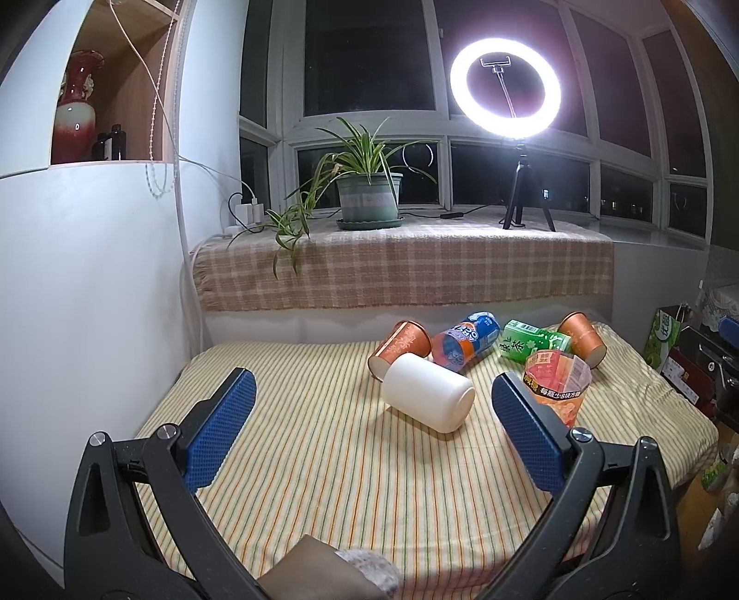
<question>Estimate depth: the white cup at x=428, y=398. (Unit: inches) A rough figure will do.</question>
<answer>11</answer>
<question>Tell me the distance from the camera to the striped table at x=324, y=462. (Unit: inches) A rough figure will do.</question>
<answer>11</answer>
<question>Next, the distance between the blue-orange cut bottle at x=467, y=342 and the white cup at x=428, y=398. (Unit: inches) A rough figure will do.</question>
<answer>6</answer>
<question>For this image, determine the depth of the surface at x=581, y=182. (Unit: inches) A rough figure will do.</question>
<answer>45</answer>
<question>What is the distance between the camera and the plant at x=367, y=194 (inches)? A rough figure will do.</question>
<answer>22</answer>
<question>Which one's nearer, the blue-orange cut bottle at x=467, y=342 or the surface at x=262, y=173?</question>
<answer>blue-orange cut bottle at x=467, y=342</answer>
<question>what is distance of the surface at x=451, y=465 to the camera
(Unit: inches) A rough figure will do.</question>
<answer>10</answer>
